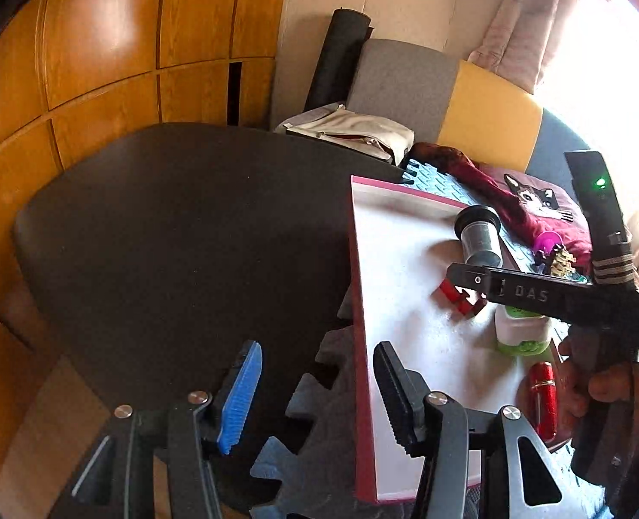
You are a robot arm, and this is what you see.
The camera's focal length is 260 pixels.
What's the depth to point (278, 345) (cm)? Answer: 17.7 cm
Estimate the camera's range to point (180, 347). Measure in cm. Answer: 16.3 cm
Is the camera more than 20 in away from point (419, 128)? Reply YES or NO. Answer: YES
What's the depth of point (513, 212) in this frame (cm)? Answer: 36.4 cm
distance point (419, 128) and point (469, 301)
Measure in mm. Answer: 888 mm
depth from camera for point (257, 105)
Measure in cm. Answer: 115.6 cm
